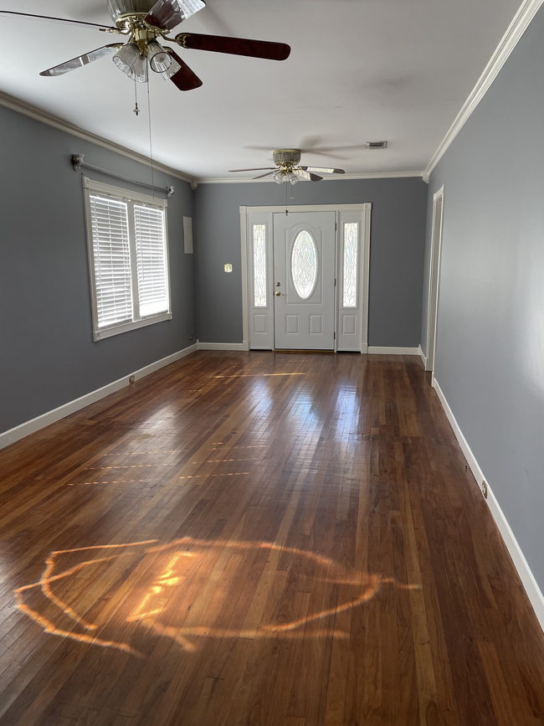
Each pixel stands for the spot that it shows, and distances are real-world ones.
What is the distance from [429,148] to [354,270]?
2.39 m

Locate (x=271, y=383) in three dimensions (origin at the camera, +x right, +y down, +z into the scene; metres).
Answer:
(-0.01, 0.24, 6.23)

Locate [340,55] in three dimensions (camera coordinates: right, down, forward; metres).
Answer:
(0.41, -1.87, 3.14)

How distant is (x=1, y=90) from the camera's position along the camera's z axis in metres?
3.79

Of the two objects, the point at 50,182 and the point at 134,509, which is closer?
the point at 134,509

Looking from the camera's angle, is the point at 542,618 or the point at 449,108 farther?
the point at 449,108

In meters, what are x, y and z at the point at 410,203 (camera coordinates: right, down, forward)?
(2.02, -2.33, 7.55)

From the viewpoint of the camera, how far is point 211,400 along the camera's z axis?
5508mm

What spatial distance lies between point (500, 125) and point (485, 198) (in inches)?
18.0

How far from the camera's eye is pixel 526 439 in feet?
7.78

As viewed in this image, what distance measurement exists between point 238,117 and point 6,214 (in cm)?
209

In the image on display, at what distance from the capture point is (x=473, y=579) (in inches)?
93.6

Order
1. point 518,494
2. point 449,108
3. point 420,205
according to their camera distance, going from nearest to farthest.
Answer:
point 518,494
point 449,108
point 420,205

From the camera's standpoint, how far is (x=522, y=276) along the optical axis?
251 centimetres

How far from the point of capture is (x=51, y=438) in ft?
14.3

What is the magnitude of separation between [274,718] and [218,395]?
4145 mm

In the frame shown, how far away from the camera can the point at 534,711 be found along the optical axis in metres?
1.69

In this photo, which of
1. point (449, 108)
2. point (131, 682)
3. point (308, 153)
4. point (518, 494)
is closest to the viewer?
point (131, 682)

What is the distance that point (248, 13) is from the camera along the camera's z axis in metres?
2.66

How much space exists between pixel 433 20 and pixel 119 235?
408 cm

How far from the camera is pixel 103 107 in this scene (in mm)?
4250

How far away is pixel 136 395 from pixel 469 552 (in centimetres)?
403

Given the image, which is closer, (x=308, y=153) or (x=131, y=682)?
(x=131, y=682)
